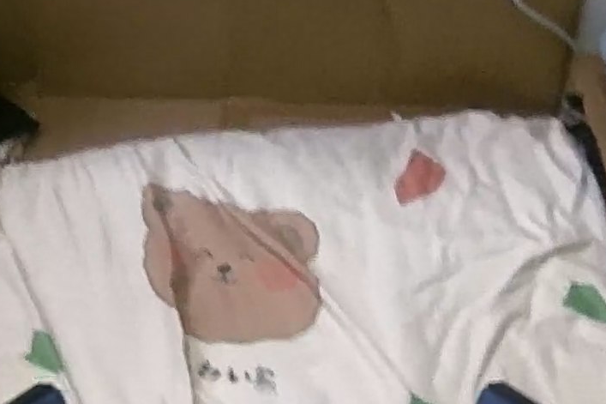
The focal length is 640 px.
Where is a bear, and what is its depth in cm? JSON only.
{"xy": [235, 272], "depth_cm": 62.7}
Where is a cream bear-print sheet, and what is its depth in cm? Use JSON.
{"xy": [273, 326], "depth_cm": 58.3}
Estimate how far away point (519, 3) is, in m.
0.649
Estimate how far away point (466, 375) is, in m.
0.530
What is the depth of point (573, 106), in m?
0.696
